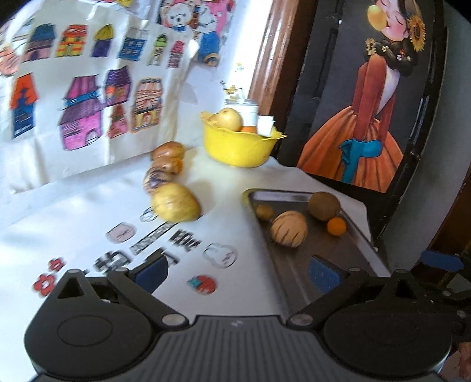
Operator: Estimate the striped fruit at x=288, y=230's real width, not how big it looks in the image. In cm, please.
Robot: 5.1 centimetres
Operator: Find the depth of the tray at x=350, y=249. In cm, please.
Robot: 32.2 centimetres
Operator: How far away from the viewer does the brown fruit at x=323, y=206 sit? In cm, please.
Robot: 36.5 centimetres
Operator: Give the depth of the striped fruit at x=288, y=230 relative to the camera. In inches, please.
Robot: 11.3 inches
